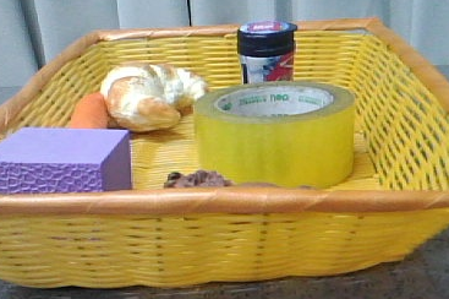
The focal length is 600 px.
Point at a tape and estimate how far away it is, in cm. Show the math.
Position in the image: (274, 131)
Edge pixels: (194, 128), (354, 137)
Apparent span = √((354 − 194)² + (137 − 128)²) = 160 px
Real span ≈ 10.5 cm
Distance from the camera = focal length × real span ÷ apparent span = 600 × 10.5 ÷ 160 = 39.4 cm
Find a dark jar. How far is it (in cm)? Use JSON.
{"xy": [268, 50], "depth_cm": 47.9}
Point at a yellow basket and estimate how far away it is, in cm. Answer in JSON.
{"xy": [214, 240], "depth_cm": 26.5}
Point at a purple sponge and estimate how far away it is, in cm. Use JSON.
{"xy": [55, 162], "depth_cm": 28.0}
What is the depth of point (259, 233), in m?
0.261
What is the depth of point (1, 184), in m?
0.284
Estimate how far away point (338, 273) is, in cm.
30.9
